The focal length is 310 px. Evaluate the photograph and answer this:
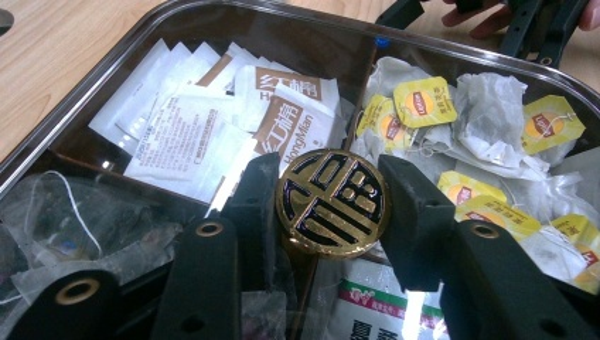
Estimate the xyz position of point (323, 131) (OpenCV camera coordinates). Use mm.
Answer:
(14, -23, 180)

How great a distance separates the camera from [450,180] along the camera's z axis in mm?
154

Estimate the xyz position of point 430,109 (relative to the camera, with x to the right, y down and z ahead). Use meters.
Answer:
(0.072, -0.033, 0.168)

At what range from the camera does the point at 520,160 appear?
0.500ft

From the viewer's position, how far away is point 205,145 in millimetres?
160

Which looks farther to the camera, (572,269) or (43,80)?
(43,80)

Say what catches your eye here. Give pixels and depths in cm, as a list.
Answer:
- green-and-red printed packet (367,301): 11.2 cm

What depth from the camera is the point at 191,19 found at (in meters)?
0.19

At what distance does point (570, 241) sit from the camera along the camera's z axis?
13.3 centimetres

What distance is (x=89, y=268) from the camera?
0.12 m

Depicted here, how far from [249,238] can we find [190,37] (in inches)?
6.55

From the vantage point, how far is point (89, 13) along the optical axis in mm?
265

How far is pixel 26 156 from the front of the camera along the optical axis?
12.4cm

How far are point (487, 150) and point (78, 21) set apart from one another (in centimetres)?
32.3

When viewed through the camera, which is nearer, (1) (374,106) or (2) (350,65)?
(1) (374,106)

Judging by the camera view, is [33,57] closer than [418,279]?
No

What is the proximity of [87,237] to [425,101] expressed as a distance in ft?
0.57

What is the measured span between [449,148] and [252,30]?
0.14 meters
